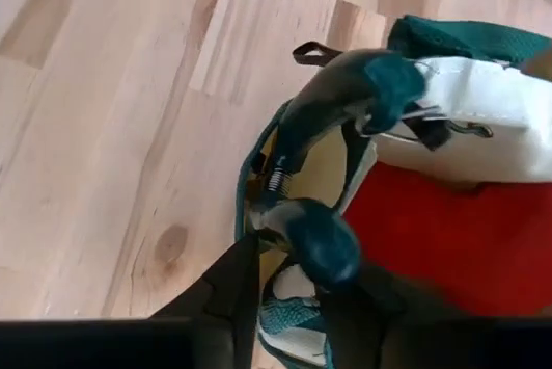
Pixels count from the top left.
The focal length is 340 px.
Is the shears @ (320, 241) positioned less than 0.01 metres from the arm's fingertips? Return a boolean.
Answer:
false
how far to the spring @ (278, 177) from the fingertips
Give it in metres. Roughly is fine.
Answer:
0.02 metres
